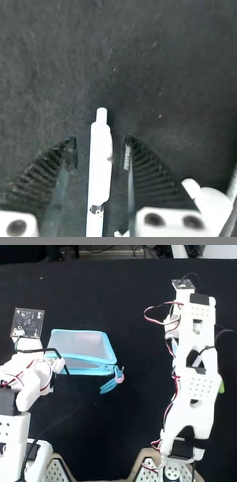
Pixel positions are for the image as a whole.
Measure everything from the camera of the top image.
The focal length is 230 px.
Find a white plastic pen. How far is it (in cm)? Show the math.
Location: (101, 161)
Edges: (89, 171), (111, 172)
Span in pixels = sqrt((111 - 89)^2 + (172 - 171)^2) = 22 px
Physical span ≈ 1.2 cm
Depth = focal length * physical span / span in pixels = 230 * 1.2 / 22 = 12.5 cm
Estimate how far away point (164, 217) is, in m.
0.077
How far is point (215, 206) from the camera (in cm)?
14.4
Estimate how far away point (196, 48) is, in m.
0.118
